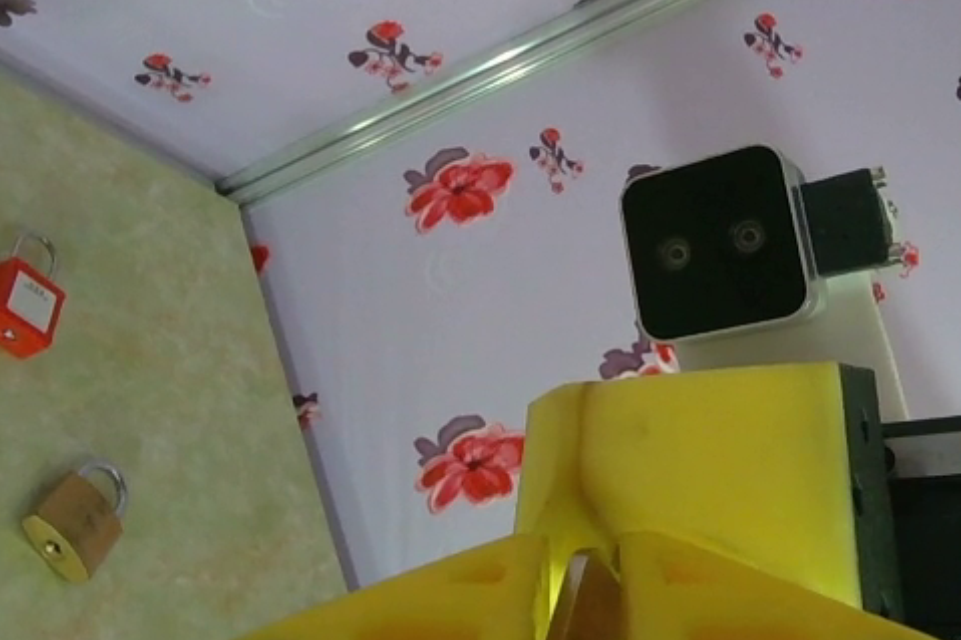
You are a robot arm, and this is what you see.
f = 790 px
**Question:** Which way should a virtual pan shift the view, left or right, so that the brass padlock at x=73, y=528 drifts toward the centre?
**Answer:** left

**Question:** To centre the brass padlock at x=73, y=528 in the photo, should the brass padlock at x=73, y=528 be slid left or right, as seen from the camera?
**Answer:** right

**Question:** Suppose the image is rotated 180 degrees. Which of the red padlock at x=19, y=297 or the brass padlock at x=73, y=528 would end up nearer the bottom edge?
**Answer:** the red padlock

